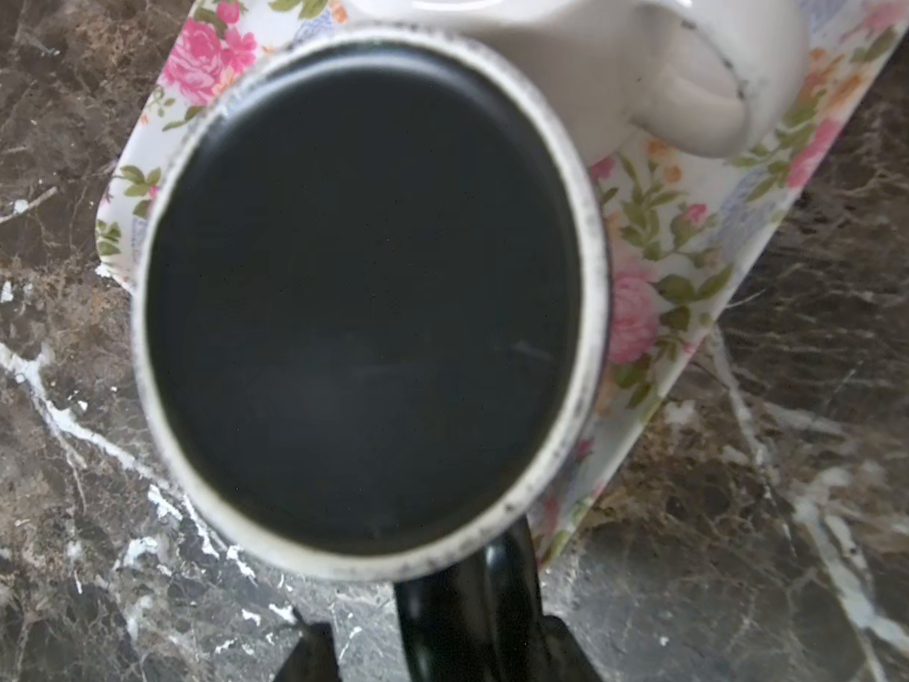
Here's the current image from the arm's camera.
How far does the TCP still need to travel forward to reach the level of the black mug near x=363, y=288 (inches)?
0.4 in
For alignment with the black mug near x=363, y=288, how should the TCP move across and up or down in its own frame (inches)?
left 0.4 in, then up 2.5 in
